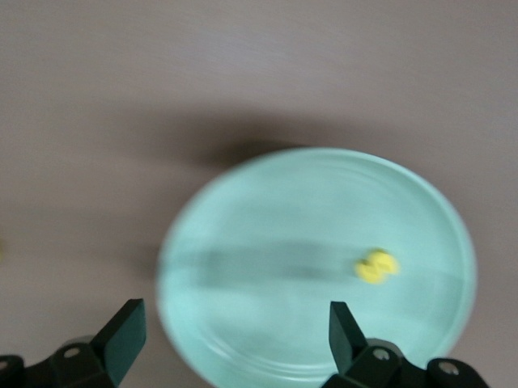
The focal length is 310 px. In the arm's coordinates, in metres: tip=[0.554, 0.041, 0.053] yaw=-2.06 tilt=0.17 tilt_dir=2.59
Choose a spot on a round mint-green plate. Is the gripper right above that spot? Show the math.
Round mint-green plate: pixel (267, 246)
Spot straight below the gripper: (245, 262)
Offset right in the picture ≈ 0.015 m
Offset up in the picture ≈ 0.012 m
Picture right, in the arm's axes = (cos(yaw), sin(yaw)) = (cos(-2.06), sin(-2.06)) = (-0.470, -0.883)
Picture up, in the arm's axes = (-sin(yaw), cos(yaw)) = (0.883, -0.470)
Move = offset right × picture right + offset up × picture up = 0.015 × (-0.470, -0.883) + 0.012 × (0.883, -0.470) = (0.004, -0.019) m
Target = tip + move = (0.554, 0.041) + (0.004, -0.019) = (0.558, 0.022) m
Distance to move = √(0.004² + (-0.019)²) = 0.019 m
Lined up (within 0.02 m)? 0.019 < 0.02, so yes
